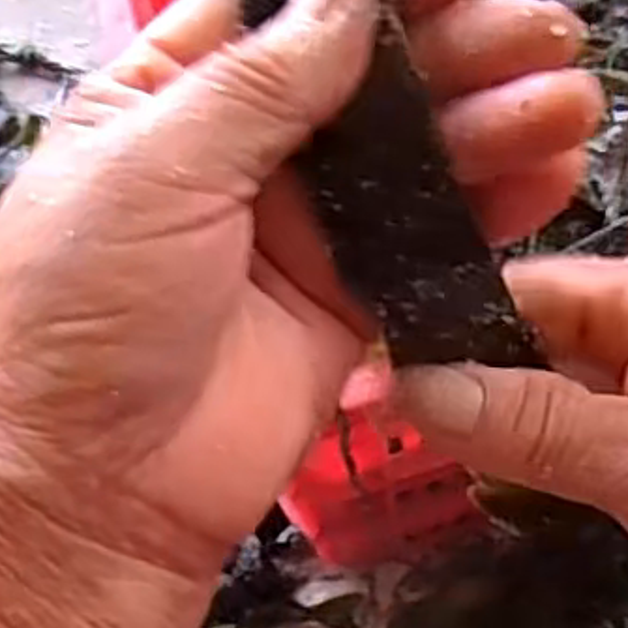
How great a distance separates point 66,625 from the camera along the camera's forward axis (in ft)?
0.57

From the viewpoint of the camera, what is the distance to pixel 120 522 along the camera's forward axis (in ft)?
0.58

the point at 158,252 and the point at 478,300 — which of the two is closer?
the point at 158,252

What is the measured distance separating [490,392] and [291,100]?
2.77 inches

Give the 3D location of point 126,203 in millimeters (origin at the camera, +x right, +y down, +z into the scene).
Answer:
(-28, -17, 163)

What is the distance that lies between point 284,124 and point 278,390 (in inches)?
1.88

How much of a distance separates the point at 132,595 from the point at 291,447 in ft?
0.12

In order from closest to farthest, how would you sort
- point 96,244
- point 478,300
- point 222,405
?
point 96,244, point 222,405, point 478,300

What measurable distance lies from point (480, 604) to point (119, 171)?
1.687 ft

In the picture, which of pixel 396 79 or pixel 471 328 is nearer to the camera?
pixel 396 79

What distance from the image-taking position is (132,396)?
16.9 centimetres

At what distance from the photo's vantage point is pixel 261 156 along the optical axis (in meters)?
0.18

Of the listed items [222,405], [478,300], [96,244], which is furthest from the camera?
[478,300]

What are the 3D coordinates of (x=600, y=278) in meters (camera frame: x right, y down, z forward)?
(0.058, -0.007, 0.210)

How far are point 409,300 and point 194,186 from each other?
0.06 meters

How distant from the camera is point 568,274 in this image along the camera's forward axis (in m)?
0.21

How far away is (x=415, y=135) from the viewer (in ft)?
0.64

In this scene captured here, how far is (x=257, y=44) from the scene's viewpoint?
0.583 ft

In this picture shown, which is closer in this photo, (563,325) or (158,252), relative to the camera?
(158,252)

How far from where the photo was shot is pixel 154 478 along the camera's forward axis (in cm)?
17.6

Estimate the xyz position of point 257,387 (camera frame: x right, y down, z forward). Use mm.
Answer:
(-10, 13, 189)

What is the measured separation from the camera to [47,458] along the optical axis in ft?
0.55
